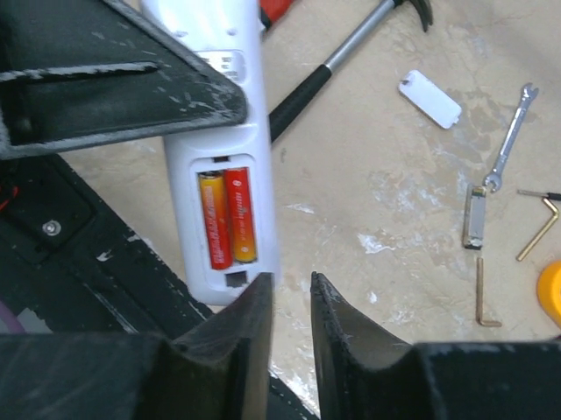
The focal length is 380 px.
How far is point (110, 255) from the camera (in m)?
0.331
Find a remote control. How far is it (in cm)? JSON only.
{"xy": [221, 143], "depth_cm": 15.4}
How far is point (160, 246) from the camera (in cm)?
33.1
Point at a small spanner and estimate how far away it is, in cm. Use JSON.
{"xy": [509, 135], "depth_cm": 34.9}
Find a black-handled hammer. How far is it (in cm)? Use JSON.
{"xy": [330, 71], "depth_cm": 33.1}
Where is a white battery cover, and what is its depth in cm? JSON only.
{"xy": [430, 98], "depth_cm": 34.6}
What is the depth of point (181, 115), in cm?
13.9
